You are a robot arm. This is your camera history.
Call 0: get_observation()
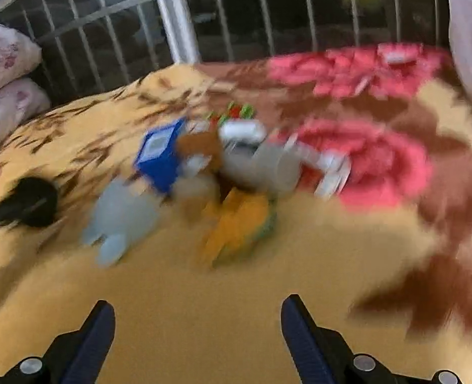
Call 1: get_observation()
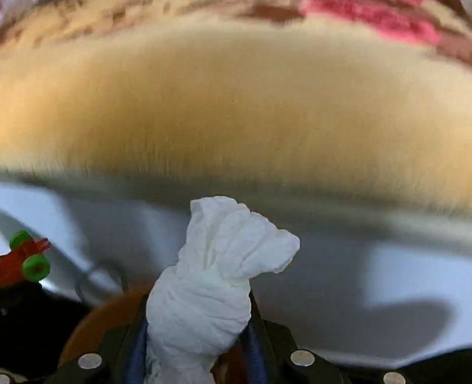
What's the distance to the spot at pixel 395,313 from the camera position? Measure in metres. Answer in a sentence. The camera is 0.287 metres from the spot at pixel 395,313.
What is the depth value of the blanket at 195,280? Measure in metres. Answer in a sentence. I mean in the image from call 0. That's 0.224 metres.
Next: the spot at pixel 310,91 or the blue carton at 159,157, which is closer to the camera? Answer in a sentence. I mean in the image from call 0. I'd say the blue carton at 159,157.
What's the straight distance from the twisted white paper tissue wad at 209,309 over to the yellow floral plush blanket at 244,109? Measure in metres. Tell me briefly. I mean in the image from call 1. ~0.094 metres
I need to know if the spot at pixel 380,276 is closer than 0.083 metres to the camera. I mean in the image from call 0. no
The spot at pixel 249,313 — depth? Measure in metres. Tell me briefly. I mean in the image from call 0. Roughly 0.189 metres.
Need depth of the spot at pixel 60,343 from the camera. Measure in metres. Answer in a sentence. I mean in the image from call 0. The spot at pixel 60,343 sits about 0.075 metres away.
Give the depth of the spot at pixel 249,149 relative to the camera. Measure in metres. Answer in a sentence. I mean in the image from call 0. It's about 0.306 metres away.
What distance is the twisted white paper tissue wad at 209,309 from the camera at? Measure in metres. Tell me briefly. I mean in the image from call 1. Close to 0.093 metres.
